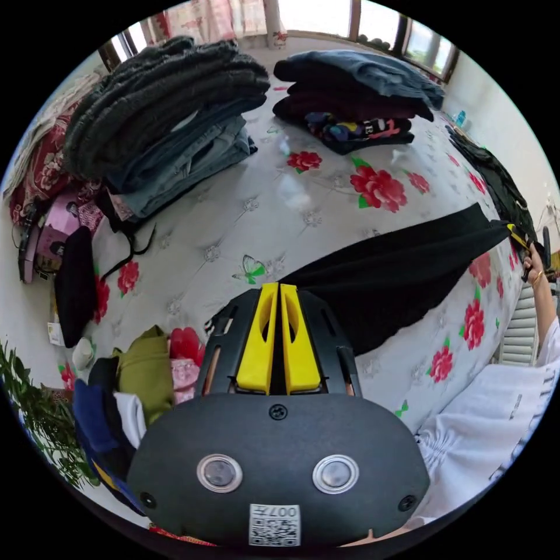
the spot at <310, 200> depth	27.9 cm
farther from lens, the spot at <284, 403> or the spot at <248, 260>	The spot at <248, 260>
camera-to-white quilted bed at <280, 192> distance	28.4 cm
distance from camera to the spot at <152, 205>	25.0 cm
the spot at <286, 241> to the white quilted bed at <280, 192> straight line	10.5 cm
